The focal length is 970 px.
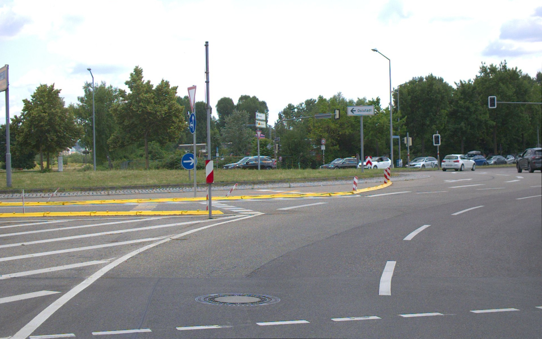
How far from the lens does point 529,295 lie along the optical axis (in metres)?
10.3

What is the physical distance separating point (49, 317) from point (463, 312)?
12.5ft

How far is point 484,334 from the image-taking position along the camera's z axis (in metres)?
8.10

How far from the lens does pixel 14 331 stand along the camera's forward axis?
7918 millimetres

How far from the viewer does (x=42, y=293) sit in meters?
10.1

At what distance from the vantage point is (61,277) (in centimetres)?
1140

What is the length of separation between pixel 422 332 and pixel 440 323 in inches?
16.8

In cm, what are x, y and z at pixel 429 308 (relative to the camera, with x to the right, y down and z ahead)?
(156, 137, 942)

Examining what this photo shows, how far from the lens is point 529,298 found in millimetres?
10106

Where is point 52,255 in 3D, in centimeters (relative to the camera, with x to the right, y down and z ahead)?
(-305, 125, 1359)

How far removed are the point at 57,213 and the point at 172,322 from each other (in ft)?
43.5

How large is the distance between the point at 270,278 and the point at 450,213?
447 inches

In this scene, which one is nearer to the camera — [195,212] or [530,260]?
[530,260]

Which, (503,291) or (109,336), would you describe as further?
(503,291)

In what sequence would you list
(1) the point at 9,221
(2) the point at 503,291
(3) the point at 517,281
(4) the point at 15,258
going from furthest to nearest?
(1) the point at 9,221 > (4) the point at 15,258 > (3) the point at 517,281 > (2) the point at 503,291

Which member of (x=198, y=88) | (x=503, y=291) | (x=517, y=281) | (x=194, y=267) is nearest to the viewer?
(x=503, y=291)

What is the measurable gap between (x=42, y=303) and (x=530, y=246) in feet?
28.3

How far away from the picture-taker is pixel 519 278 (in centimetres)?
1160

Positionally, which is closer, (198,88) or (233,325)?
(233,325)

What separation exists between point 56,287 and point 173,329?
2761 millimetres

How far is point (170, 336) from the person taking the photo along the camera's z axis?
7.85 meters

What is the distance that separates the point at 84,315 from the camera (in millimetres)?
8767

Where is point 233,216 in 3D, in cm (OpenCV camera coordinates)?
(-76, 109, 2093)
